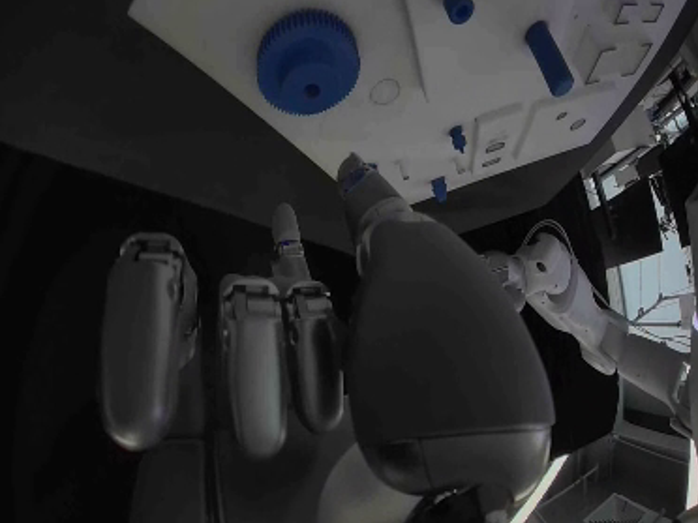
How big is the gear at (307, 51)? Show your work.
Physical span ≈ 5.0 cm
Endpoints: (307, 10), (307, 115)
Span in pixels = 115 − 10 = 105 px
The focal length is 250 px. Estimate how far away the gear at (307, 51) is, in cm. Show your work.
Distance from the camera = focal length × physical span ÷ span in pixels = 250 × 5.0 ÷ 105 = 11.9 cm
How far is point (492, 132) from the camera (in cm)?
22.4
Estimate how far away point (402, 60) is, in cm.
14.6
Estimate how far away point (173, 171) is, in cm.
19.9
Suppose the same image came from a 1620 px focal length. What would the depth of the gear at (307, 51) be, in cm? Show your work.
Distance from the camera = focal length × physical span ÷ span in pixels = 1620 × 5.0 ÷ 105 = 77.1 cm
